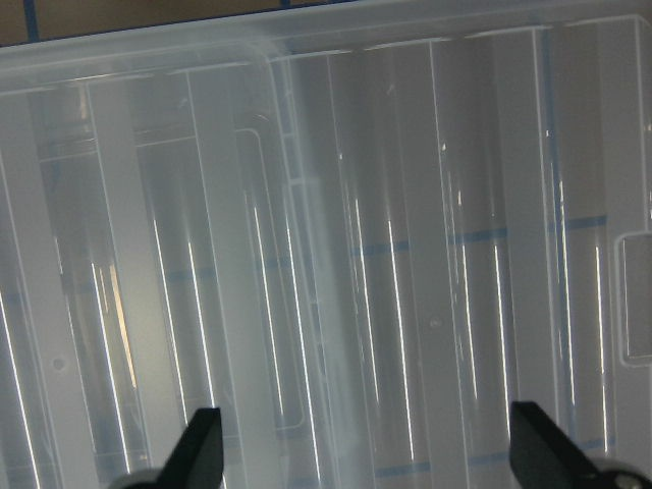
- Give me the range from the camera to point (537, 465). Report lengths in inches. Number only.
= 5.0
- How far is point (264, 22) away from point (517, 430), in inches? Number only.
= 12.7
- Based on this photo, what's the distance between point (537, 465) and point (539, 431), in inches? Number only.
= 0.3
- quick q: point (539, 431) under 3.8 inches from the cam?
= No
- Estimate depth: point (264, 22). Report lengths in inches. Number only.
= 13.9
